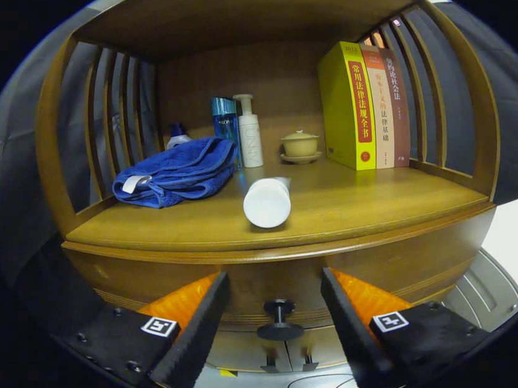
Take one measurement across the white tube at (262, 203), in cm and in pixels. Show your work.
Real span ≈ 3.6 cm
Edge pixels: (243, 203), (290, 203)
Apparent span = 290 - 243 = 47 px
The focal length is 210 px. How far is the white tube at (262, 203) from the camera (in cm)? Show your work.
Depth = focal length * real span / apparent span = 210 * 3.6 / 47 = 16.1 cm
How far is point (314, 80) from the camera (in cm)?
41.0
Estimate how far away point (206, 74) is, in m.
0.39
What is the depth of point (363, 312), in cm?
8.0
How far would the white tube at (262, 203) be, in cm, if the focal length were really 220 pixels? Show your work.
Depth = focal length * real span / apparent span = 220 * 3.6 / 47 = 16.9 cm
